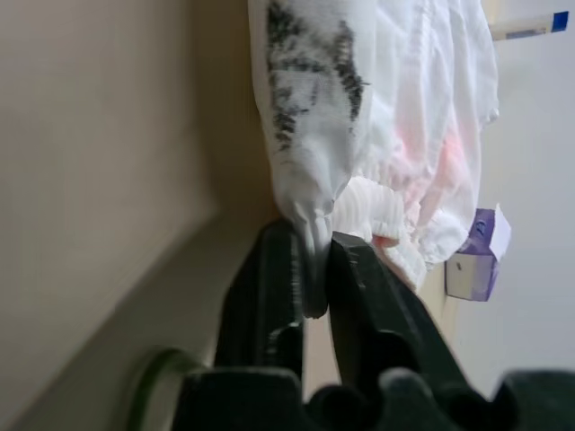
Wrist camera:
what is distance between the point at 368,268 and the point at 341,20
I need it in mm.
48
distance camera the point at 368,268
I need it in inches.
2.9
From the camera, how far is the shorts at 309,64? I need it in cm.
6.7
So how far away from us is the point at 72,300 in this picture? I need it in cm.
6.5
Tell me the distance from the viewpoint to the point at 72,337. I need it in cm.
6.6
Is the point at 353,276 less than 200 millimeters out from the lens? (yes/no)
Yes.
